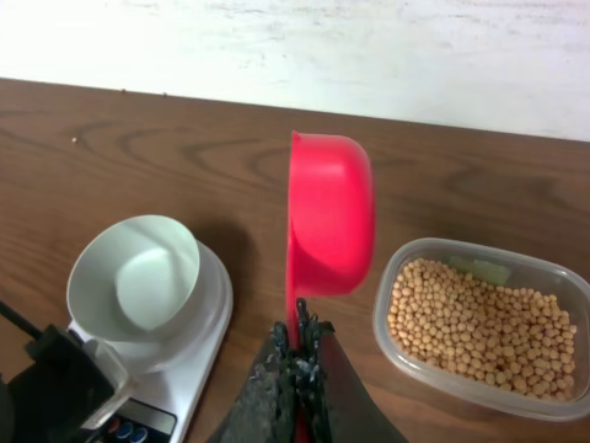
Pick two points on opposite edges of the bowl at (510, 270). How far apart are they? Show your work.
True size ≈ 12.2 cm
Opposite edges: (478, 404), (515, 253)
Apparent size = √((515 − 478)² + (404 − 253)²) = 155 px
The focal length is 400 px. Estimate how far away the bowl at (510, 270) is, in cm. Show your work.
Distance from the camera = focal length × true size / apparent size = 400 × 12.2 / 155 = 31.5 cm
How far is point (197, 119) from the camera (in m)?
0.573
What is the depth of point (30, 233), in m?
0.494
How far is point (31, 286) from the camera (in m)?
0.450
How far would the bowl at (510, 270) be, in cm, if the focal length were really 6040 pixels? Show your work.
Distance from the camera = focal length × true size / apparent size = 6040 × 12.2 / 155 = 475.4 cm
